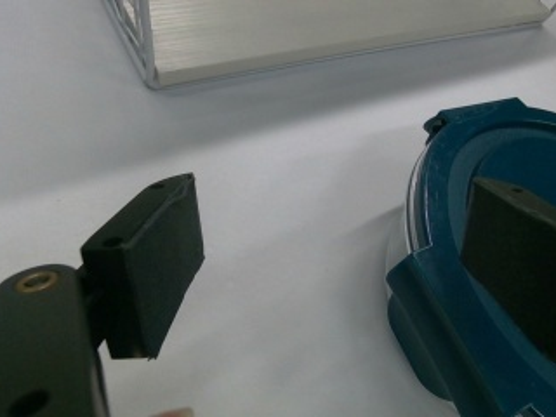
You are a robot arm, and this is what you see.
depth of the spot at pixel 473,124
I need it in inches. 6.1 in
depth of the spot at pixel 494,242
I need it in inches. 3.5 in
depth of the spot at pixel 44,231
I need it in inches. 6.5 in
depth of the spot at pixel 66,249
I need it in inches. 6.4 in
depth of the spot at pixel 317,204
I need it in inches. 7.8 in
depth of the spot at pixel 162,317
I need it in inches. 3.4 in
